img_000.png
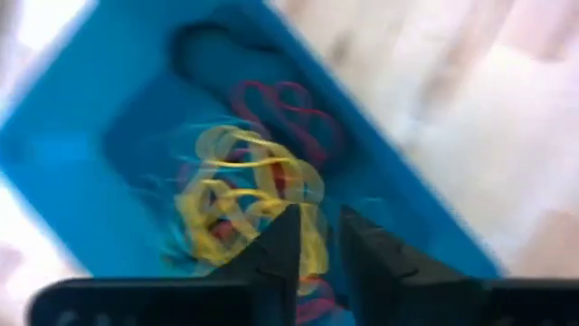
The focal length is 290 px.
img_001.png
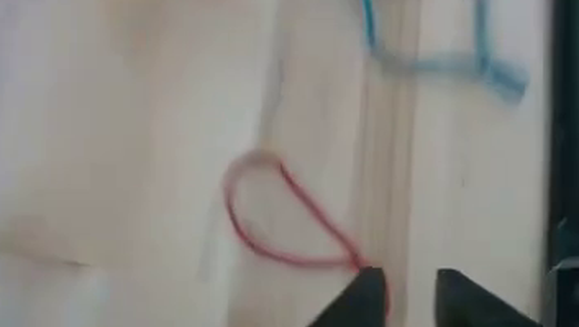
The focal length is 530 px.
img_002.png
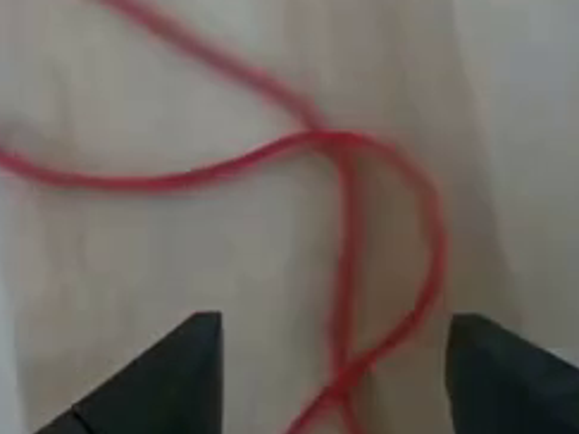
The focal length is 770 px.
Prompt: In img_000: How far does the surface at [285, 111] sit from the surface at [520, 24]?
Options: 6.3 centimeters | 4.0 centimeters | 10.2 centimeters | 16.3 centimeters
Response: 16.3 centimeters

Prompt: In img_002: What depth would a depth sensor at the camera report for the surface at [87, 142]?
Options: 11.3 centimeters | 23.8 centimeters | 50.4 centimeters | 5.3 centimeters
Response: 11.3 centimeters

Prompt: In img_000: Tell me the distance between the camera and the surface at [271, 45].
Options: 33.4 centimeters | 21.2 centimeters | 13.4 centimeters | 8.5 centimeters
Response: 21.2 centimeters

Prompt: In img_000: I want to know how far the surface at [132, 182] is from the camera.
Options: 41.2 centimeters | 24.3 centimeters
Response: 24.3 centimeters

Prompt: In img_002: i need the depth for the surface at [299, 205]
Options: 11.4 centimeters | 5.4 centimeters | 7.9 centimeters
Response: 11.4 centimeters

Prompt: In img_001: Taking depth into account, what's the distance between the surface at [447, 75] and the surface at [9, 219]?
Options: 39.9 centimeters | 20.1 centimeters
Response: 20.1 centimeters

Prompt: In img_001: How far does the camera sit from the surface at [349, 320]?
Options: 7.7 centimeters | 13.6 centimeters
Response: 7.7 centimeters

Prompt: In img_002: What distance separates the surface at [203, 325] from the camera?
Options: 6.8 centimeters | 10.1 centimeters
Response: 10.1 centimeters

